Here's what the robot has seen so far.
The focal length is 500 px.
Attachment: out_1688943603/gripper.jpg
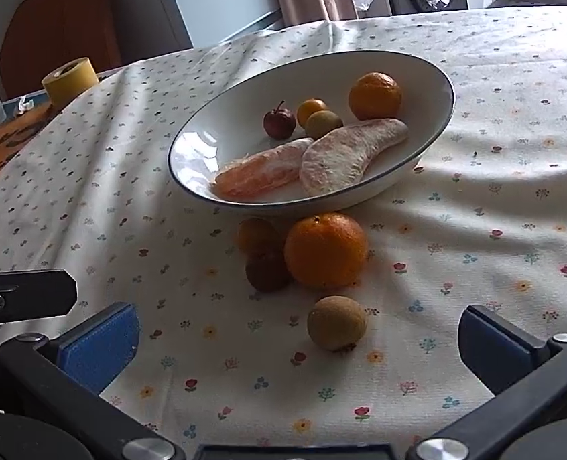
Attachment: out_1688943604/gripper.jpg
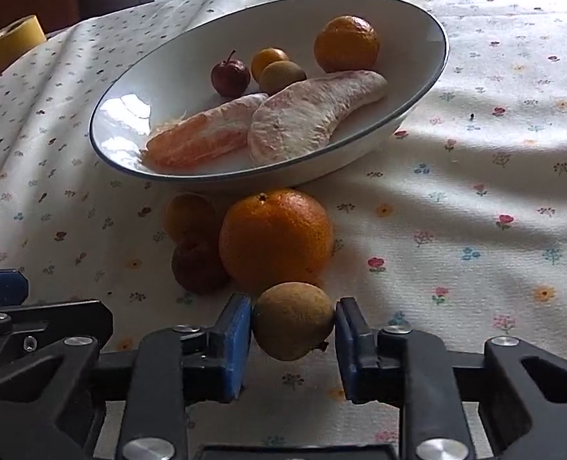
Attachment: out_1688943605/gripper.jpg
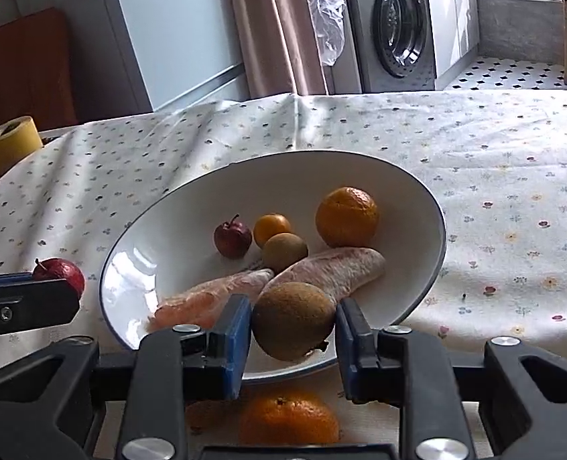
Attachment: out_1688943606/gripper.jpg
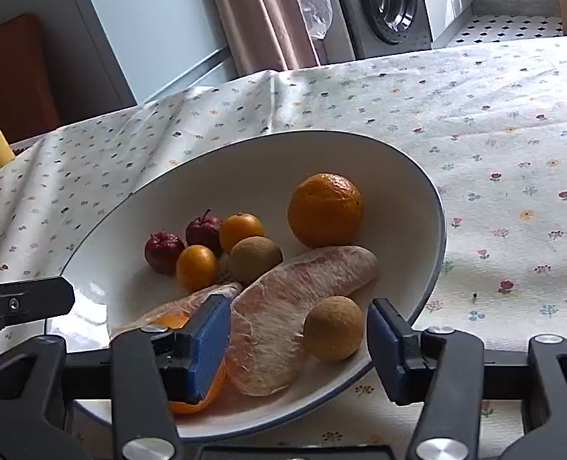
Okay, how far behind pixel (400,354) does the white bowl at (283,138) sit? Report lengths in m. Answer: 0.21
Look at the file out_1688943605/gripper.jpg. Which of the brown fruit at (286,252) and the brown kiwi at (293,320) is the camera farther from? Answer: brown fruit
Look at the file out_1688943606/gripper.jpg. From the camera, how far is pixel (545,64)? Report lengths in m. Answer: 0.36
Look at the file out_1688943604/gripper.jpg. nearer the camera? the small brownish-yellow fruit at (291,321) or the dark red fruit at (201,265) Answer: small brownish-yellow fruit
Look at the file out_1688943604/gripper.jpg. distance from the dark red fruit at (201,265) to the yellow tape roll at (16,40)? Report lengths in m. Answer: 0.52
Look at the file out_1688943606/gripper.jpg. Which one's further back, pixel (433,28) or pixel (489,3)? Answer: pixel (489,3)
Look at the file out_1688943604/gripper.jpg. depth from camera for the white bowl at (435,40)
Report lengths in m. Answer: 0.24
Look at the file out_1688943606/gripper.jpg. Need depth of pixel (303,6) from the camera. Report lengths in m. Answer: 1.34
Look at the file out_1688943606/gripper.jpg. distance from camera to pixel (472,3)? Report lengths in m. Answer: 2.42
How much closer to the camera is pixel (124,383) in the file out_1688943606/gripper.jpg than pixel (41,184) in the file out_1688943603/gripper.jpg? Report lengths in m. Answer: 0.40
